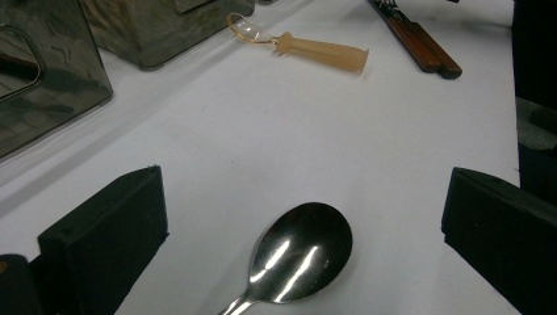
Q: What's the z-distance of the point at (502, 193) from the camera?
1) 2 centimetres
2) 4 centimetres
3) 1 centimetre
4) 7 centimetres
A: 4) 7 centimetres
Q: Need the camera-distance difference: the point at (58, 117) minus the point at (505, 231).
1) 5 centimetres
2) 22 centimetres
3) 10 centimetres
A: 3) 10 centimetres
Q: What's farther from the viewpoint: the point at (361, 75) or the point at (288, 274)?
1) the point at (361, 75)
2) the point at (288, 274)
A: 1) the point at (361, 75)
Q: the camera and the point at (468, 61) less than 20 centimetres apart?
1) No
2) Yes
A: 1) No
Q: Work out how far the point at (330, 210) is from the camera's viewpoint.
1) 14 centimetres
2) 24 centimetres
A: 1) 14 centimetres
